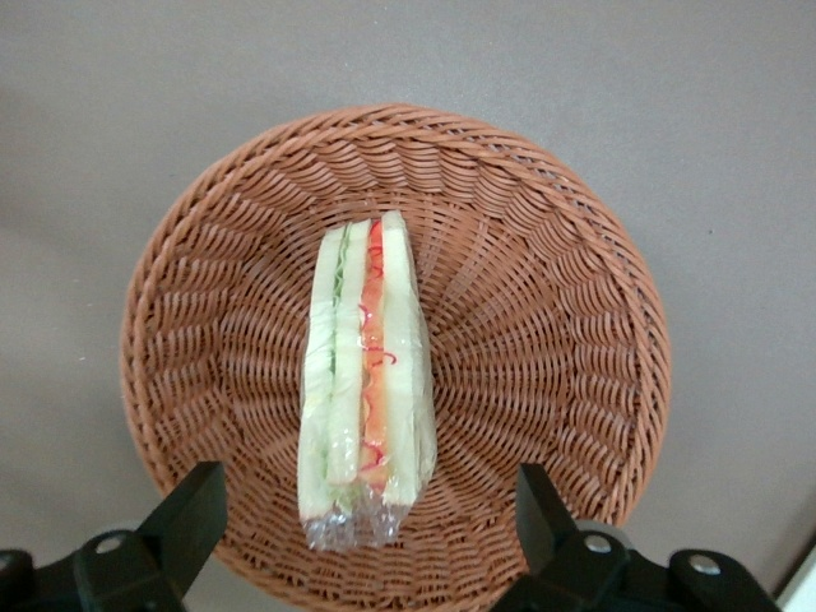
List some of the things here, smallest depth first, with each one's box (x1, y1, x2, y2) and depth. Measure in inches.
wrapped sandwich: [298, 212, 436, 550], 7.7 in
brown wicker basket: [121, 105, 669, 611], 11.5 in

